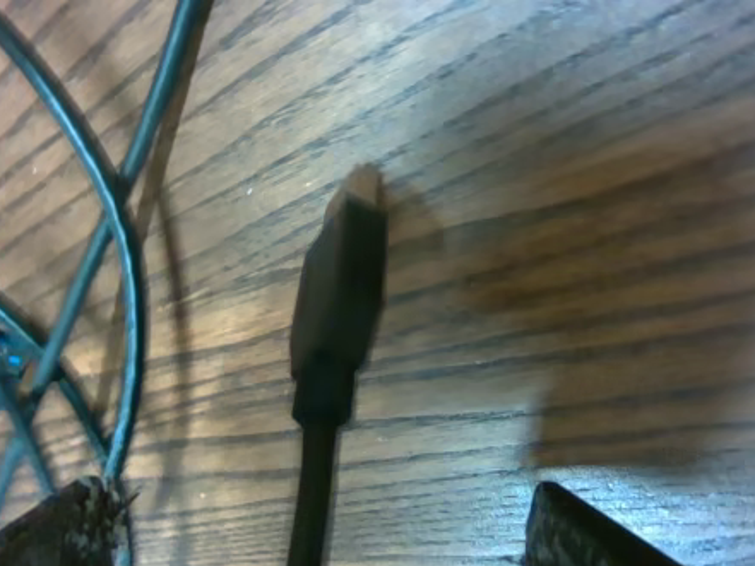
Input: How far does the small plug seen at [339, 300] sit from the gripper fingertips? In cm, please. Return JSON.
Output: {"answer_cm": 3.8}
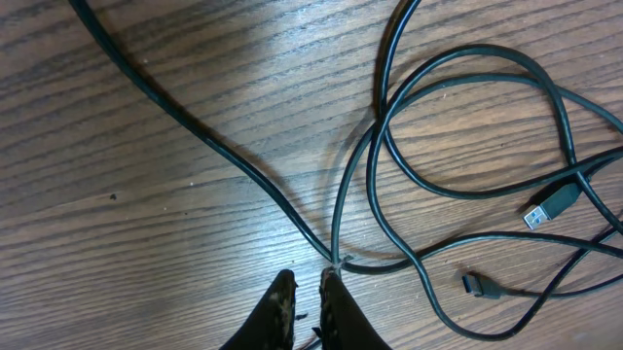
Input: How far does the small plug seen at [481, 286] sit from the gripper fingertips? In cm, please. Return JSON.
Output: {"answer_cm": 18.3}
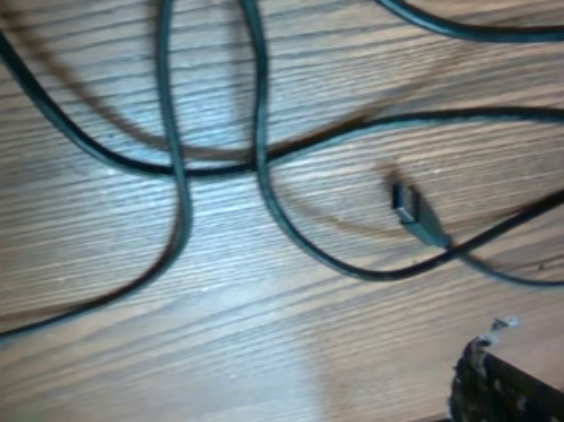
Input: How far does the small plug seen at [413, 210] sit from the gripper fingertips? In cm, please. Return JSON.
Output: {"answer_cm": 15.1}
